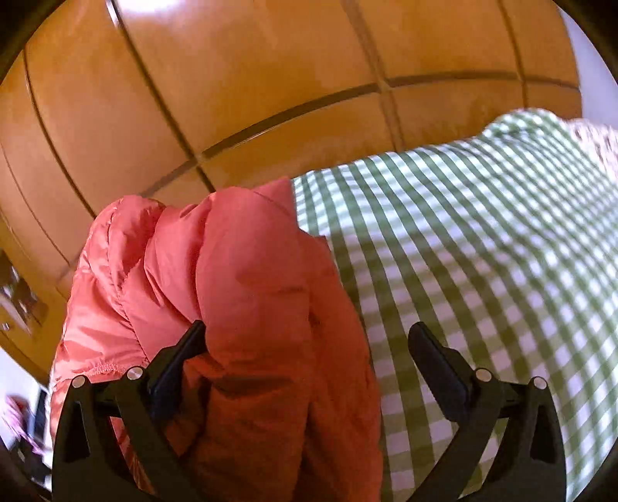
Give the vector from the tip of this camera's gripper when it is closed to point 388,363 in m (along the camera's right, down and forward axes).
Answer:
(0.061, 0.042, 0.032)

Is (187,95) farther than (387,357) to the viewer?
Yes

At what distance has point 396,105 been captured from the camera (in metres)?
0.354

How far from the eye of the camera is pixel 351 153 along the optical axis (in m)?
0.424

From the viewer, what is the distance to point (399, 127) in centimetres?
38.5

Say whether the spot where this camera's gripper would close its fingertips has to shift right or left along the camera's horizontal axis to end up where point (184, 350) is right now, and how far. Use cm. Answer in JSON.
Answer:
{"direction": "left", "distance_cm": 4.9}

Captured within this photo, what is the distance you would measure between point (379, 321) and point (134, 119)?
54.2 cm

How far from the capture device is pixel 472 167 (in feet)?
0.925

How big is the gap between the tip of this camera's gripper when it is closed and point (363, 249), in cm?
14.5

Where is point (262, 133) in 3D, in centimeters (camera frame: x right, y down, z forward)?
(-8.1, -23.2, 38.8)

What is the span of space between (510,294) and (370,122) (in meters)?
0.371

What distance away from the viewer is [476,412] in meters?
0.044

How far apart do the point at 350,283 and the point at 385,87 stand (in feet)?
1.183

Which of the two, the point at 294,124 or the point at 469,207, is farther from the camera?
the point at 294,124

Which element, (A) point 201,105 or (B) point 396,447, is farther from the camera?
(A) point 201,105

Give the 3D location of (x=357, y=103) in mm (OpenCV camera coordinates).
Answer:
(92, -280, 355)

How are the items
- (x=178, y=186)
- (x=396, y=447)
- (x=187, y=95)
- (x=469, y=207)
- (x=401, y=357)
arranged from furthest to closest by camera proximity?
(x=178, y=186) → (x=187, y=95) → (x=469, y=207) → (x=401, y=357) → (x=396, y=447)

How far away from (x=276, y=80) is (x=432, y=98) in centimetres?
29.2

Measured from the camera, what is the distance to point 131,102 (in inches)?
11.61

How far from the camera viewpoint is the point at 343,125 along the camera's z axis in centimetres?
38.5

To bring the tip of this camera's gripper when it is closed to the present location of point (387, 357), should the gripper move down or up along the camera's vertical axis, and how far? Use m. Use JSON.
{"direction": "down", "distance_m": 0.039}

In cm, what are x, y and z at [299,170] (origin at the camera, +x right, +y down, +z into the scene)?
(-1.3, -17.4, 44.4)

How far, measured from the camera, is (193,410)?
69mm

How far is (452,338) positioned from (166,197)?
22.22 inches

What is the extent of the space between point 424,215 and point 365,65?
0.286 meters

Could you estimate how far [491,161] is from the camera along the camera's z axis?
27.7 cm

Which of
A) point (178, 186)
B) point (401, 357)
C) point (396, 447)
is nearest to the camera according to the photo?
point (396, 447)
